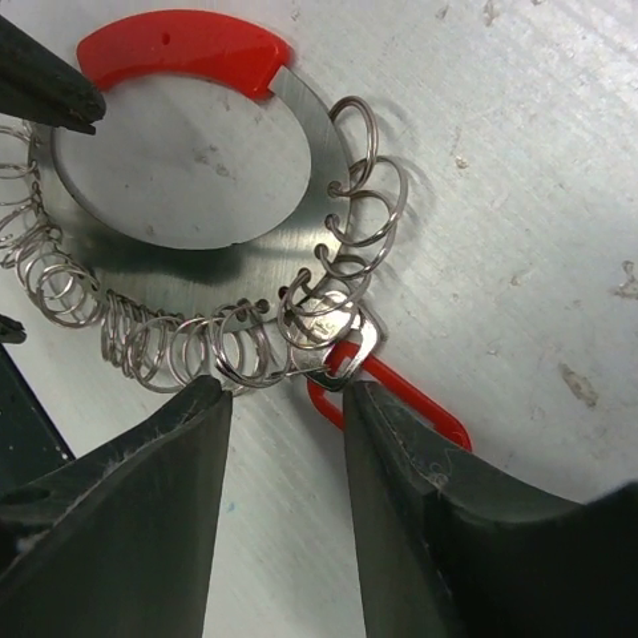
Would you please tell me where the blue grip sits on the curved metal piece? The grip is actually red rather than blue, and it sits along the top of the metal piece.
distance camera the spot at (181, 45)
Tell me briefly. About 16.8 cm from the camera.
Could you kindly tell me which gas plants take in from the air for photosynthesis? Plants take in carbon dioxide for photosynthesis.
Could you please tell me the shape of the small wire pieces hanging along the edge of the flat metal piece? They are round rings.
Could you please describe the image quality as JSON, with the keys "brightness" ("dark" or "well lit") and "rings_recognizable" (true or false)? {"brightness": "well lit", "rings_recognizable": true}
